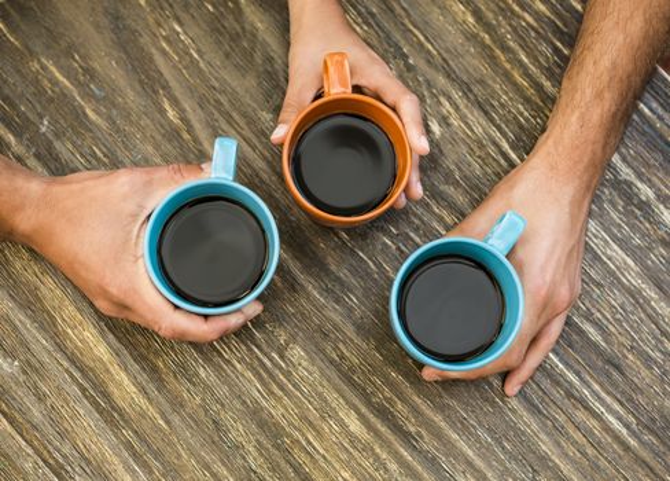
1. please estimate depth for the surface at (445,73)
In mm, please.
750 mm
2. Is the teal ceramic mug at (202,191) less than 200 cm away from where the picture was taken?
Yes
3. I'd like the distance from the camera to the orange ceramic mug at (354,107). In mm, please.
674 mm
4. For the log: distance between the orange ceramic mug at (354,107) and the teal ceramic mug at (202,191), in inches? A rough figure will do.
5 in
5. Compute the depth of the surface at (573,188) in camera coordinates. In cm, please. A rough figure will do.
72 cm
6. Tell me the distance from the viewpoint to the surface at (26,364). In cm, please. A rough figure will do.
73 cm
